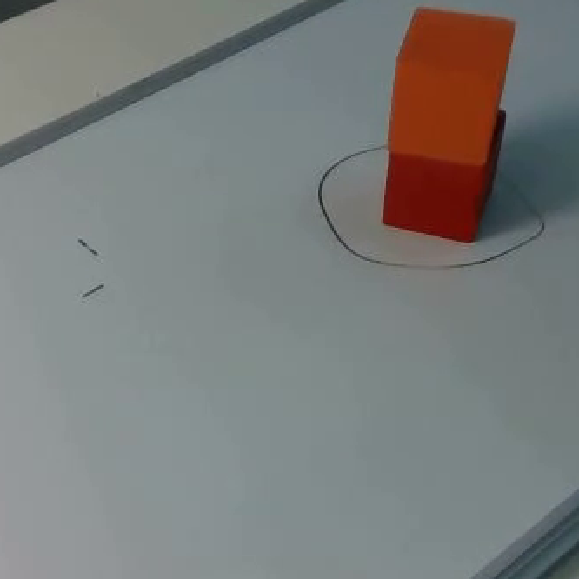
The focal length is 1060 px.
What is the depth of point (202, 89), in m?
0.667
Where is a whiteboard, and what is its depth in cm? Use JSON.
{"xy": [280, 435], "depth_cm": 48.0}
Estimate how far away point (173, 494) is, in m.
0.461
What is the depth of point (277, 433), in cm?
48.1
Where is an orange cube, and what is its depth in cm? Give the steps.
Position in the image: (451, 73)
Endpoints: (432, 233), (461, 14)
Span in the image = √((461 − 432)² + (233 − 14)²) = 221 px
Actual span ≈ 10.8 cm
Depth = focal length × actual span ÷ span in the image = 1060 × 10.8 ÷ 221 = 51.8 cm
